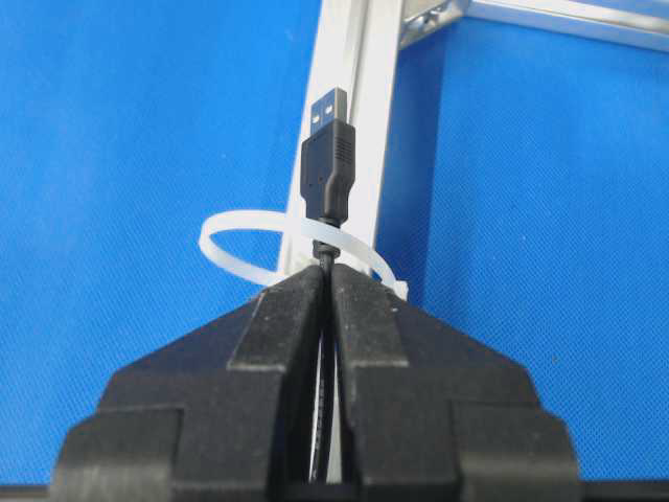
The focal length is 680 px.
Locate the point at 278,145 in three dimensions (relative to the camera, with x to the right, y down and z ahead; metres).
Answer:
(-0.019, -0.043, 0.256)

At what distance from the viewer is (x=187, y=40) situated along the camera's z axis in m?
0.27

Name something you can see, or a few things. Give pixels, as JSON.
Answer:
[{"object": "wire", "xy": [329, 173]}]

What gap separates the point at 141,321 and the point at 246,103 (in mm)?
94

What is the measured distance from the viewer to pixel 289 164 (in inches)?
9.98

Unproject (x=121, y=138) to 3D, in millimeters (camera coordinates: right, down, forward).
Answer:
(-77, -45, 250)

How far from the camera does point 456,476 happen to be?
66mm

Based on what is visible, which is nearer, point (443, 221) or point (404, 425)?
point (404, 425)

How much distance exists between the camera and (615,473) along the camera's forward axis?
0.22 metres

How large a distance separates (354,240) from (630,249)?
0.13 m

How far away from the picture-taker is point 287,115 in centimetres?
26.2

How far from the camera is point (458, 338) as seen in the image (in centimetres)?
9.9

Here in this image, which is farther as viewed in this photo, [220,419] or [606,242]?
[606,242]

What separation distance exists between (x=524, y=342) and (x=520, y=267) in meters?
0.03

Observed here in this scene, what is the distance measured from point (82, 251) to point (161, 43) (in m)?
0.09

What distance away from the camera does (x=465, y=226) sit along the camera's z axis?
0.820ft

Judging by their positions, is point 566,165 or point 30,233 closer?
point 30,233

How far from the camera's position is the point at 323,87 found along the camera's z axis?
235 millimetres
